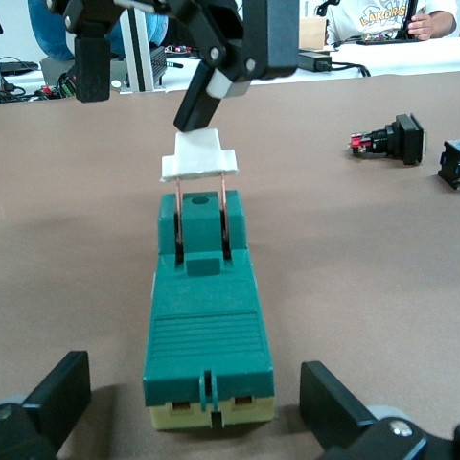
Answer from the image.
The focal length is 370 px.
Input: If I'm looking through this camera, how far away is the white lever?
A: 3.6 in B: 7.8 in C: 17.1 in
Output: B
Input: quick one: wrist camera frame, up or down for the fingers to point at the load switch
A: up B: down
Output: A
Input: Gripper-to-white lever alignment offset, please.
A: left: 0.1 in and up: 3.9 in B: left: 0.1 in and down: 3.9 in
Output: A
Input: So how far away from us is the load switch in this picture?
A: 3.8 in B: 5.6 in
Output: B
